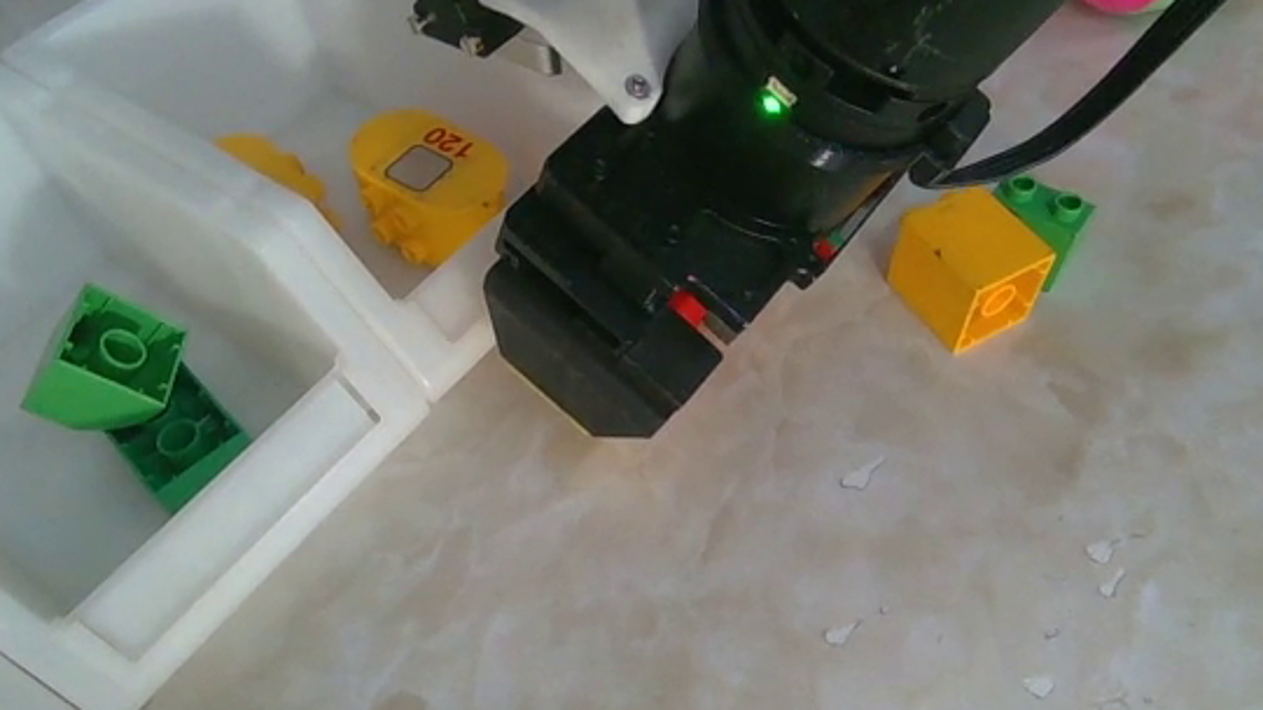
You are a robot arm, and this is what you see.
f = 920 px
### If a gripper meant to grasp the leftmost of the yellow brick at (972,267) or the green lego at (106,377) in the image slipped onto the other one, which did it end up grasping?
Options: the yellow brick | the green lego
the yellow brick

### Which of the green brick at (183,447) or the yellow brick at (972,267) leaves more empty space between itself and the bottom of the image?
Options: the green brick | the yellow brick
the yellow brick

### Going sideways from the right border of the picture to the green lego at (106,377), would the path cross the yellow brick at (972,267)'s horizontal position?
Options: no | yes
yes

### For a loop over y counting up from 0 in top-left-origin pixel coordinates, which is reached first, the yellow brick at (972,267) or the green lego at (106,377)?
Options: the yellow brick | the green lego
the yellow brick

